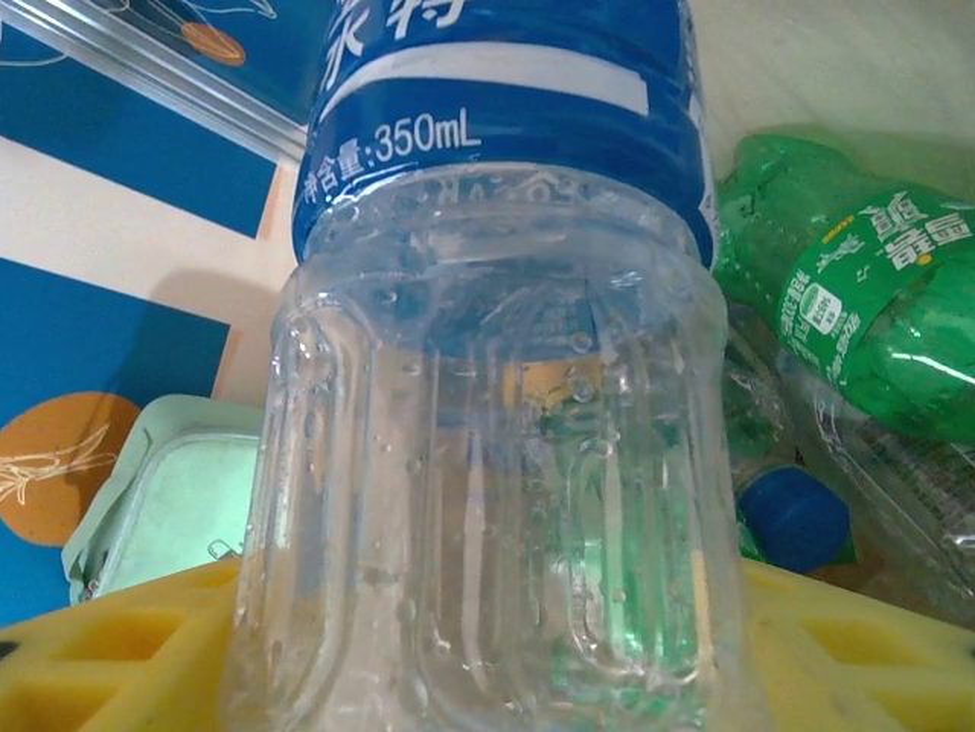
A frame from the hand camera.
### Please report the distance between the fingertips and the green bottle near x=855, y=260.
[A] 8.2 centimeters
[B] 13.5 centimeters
B

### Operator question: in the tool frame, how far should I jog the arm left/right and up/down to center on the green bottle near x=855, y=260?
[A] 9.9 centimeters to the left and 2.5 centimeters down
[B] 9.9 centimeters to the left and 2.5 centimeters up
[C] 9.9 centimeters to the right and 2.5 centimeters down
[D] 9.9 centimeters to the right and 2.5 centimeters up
D

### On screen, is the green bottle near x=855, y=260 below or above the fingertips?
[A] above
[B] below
A

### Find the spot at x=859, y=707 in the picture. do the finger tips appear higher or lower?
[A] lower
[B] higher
B

